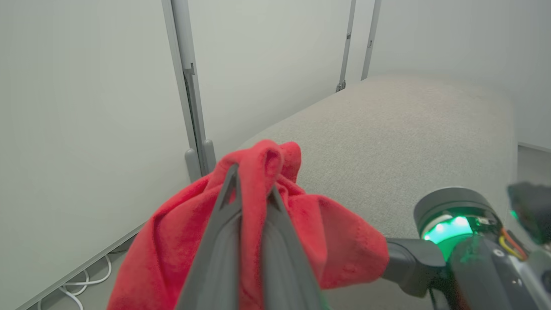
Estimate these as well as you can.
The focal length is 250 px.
Prompt: distance the spot at (309,21) and the spot at (487,61)
A) 48.0 centimetres
B) 77.4 centimetres
C) 29.8 centimetres
Response: B

Prompt: distance the spot at (47,18) and the spot at (22,189)
A) 56.5 centimetres
B) 34.7 centimetres
C) 92.2 centimetres
Response: B

Prompt: distance the spot at (8,212) and the spot at (86,119)
A) 13.4 centimetres
B) 24.6 centimetres
Response: B

Prompt: The spot at (22,189) — depth?
A) 20.5 centimetres
B) 30.4 centimetres
C) 45.2 centimetres
Response: C

Prompt: Given 20 centimetres, is the spot at (8,212) nearer the camera than that?
A) Yes
B) No
Response: B

Prompt: Could you check if the spot at (487,61) is closer to the camera than 200 centimetres?
A) No
B) Yes
Response: B

